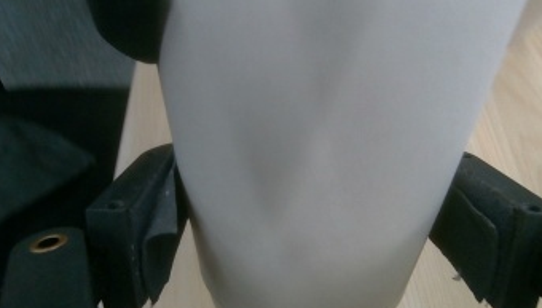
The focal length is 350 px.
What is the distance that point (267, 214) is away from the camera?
0.068 metres

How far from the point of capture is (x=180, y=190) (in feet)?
0.272

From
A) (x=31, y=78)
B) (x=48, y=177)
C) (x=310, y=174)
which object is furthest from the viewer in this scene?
(x=31, y=78)

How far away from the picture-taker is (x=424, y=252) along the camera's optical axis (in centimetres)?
17.5

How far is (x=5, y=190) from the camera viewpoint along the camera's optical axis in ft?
0.850

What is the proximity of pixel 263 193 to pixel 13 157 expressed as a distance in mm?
294

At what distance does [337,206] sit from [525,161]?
0.201 metres

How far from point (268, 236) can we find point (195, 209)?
19 mm

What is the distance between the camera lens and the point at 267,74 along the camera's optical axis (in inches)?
2.05

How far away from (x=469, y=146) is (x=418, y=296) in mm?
99

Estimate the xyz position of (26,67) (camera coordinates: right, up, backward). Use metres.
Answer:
(-0.647, 0.228, -0.901)

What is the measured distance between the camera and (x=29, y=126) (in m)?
0.307

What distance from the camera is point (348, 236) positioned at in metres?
0.070

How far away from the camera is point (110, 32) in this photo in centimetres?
5.8

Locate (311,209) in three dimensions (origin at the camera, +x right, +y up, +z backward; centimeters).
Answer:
(0.8, -1.0, -6.6)

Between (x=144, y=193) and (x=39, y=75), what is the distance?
1.030 metres

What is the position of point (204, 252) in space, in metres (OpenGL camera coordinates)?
(-0.016, -0.025, -0.087)

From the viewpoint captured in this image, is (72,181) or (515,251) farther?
(72,181)

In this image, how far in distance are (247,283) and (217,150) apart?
3.6 cm

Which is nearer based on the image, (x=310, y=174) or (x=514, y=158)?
(x=310, y=174)

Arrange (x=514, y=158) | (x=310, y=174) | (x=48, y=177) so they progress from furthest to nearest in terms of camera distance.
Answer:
1. (x=48, y=177)
2. (x=514, y=158)
3. (x=310, y=174)

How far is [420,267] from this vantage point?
0.171 metres

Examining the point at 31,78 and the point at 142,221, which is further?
the point at 31,78
